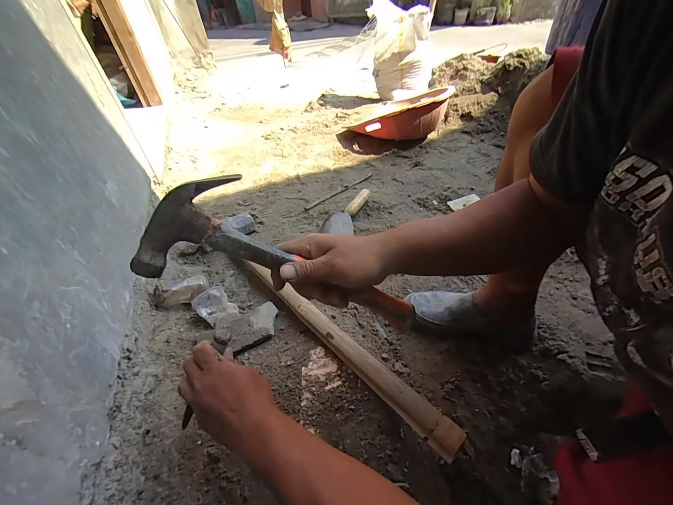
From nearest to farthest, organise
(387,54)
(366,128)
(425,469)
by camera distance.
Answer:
1. (425,469)
2. (366,128)
3. (387,54)

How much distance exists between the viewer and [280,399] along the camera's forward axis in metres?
0.492

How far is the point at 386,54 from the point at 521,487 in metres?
1.584

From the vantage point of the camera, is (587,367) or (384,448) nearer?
(384,448)

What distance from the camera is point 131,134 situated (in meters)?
0.778

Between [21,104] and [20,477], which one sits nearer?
[20,477]

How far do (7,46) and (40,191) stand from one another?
0.760ft

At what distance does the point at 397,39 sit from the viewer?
130.6cm

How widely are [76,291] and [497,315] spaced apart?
67.1 cm

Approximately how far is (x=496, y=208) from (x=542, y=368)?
433mm

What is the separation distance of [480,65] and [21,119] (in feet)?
5.898

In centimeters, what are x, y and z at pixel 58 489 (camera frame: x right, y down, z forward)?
(-23.3, 19.9, 24.9)

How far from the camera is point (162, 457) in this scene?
1.379 feet

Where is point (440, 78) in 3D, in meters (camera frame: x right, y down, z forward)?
(0.549, -0.922, 1.573)

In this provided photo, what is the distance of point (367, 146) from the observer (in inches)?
48.61

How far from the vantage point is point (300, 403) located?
478mm

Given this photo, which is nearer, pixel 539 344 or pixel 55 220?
pixel 55 220

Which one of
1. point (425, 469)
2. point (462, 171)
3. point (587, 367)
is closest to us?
point (425, 469)

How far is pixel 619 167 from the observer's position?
21.2cm

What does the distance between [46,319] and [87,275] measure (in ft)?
0.345

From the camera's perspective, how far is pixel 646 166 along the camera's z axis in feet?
0.653

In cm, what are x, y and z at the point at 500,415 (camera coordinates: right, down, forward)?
(30.9, 30.6, 55.8)

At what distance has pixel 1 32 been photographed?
1.330ft
